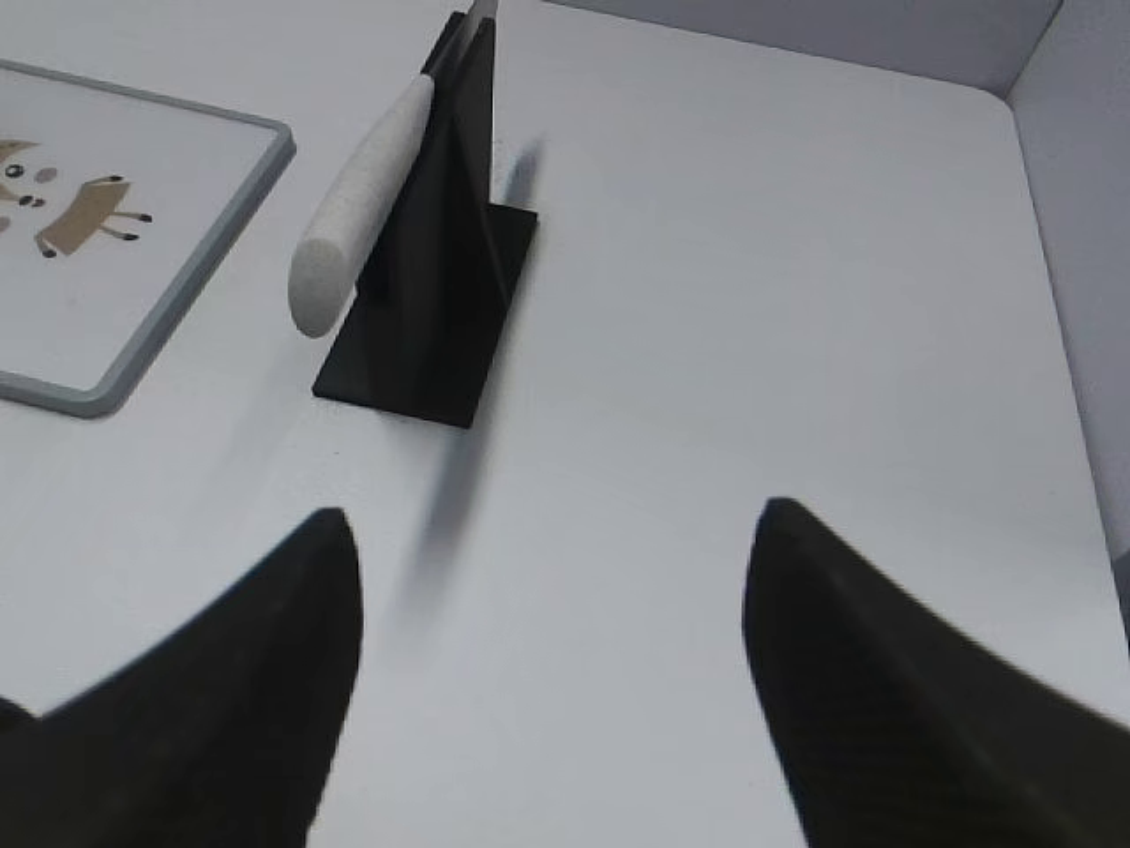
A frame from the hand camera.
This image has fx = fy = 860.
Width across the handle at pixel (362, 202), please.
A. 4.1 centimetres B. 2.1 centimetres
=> B
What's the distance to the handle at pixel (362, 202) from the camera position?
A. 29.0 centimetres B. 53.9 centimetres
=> A
